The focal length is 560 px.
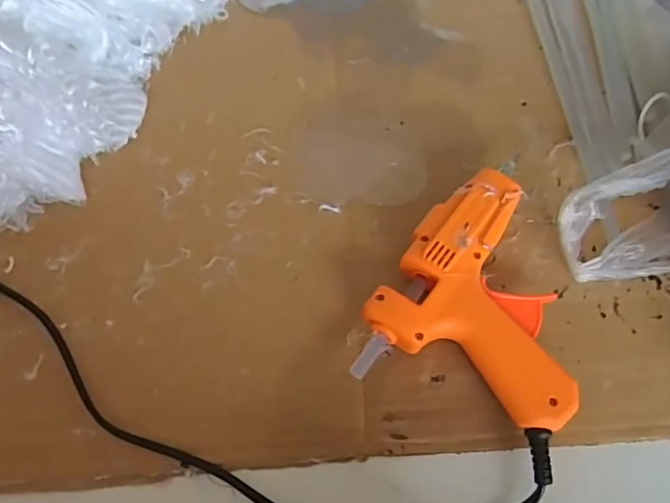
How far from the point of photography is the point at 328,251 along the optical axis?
32.0 cm

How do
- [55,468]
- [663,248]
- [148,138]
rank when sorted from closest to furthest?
1. [55,468]
2. [663,248]
3. [148,138]

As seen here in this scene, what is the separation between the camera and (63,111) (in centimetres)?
32.7

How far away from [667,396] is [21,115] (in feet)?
1.24

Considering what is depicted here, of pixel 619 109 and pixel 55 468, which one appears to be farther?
pixel 619 109

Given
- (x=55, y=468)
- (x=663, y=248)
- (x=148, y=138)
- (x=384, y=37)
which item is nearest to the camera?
(x=55, y=468)

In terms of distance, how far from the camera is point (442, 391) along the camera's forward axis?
28.4cm

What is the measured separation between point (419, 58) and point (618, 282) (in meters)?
0.19

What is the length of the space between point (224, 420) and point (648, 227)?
253 millimetres

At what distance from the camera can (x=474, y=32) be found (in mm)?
403

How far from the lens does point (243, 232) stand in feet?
1.07

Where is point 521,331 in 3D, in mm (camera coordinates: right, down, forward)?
(92, 40, 274)

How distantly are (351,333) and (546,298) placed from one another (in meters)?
0.10

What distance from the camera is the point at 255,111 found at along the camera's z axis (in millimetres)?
368

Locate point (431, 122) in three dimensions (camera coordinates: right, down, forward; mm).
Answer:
(60, -77, 365)

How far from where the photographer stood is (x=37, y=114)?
12.80 inches

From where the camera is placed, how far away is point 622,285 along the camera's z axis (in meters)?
0.32

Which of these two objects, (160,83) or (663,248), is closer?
(663,248)

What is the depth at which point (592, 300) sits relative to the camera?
310mm

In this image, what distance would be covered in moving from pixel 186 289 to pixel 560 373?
0.20 meters

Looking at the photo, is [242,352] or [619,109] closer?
[242,352]

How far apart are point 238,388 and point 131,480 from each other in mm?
68

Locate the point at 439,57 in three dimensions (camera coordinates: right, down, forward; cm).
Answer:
(6.9, -12.4, 39.0)
